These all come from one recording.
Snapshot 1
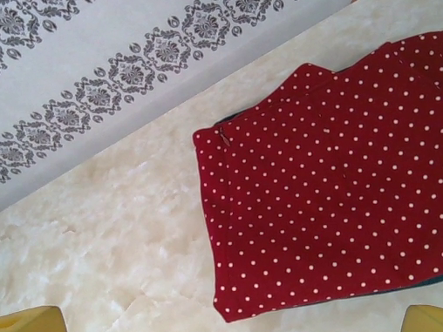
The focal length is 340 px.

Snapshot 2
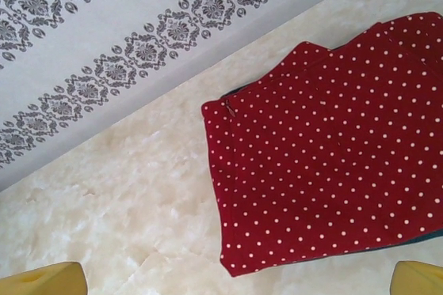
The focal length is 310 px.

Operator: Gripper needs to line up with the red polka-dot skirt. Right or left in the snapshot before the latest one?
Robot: right
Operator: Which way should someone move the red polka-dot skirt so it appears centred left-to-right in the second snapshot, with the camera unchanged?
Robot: left
